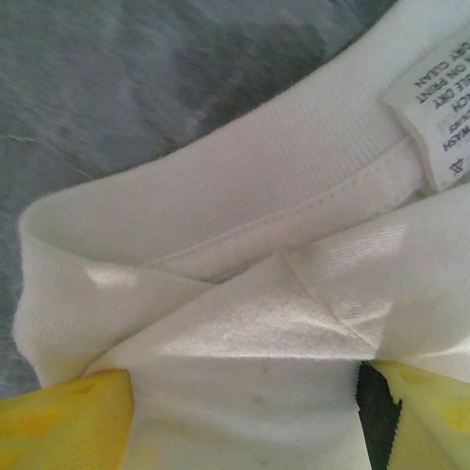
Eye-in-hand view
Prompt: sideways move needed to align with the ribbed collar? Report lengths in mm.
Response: Looks like 2 millimeters to the right.

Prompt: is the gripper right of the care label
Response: No

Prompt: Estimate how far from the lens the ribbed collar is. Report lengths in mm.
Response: The camera is 78 millimeters from the ribbed collar.

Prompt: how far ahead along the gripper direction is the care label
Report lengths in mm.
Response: 8 millimeters more.

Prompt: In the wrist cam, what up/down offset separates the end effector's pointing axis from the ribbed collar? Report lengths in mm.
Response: Moving 47 millimeters up aligns it.

